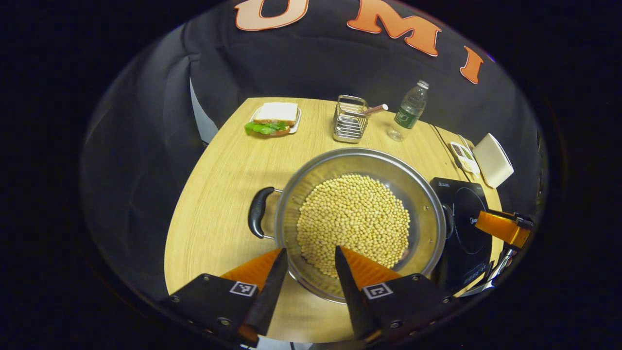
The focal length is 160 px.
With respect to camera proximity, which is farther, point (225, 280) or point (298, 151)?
point (298, 151)

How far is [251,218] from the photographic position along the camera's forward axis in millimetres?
214

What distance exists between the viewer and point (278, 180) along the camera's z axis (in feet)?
0.962

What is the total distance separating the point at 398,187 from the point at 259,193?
0.257 metres

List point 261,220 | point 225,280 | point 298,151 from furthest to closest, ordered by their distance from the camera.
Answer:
point 298,151
point 261,220
point 225,280

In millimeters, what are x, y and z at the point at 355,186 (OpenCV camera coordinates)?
(85, 19, 279)

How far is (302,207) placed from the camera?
25.1 centimetres

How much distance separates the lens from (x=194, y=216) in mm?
232

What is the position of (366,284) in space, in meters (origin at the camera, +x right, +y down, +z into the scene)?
(0.033, 0.071, 0.066)

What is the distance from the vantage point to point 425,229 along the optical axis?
0.206 m

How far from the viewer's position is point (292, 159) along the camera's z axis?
0.326 metres

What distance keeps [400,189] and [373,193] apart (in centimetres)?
5.7

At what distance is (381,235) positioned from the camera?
230 millimetres

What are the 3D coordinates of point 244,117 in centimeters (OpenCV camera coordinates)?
(-20.0, -20.6, 41.2)

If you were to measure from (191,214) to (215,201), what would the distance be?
0.217 feet

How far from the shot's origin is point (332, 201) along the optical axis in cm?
26.3

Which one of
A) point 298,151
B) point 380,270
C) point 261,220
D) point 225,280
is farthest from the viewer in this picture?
point 298,151

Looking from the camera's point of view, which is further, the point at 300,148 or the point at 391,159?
the point at 300,148

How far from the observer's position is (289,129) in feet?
1.149

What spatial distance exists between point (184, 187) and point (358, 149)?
37.6 cm

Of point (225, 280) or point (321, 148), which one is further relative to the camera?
point (321, 148)

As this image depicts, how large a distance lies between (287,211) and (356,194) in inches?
5.24

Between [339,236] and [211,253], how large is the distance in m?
0.222
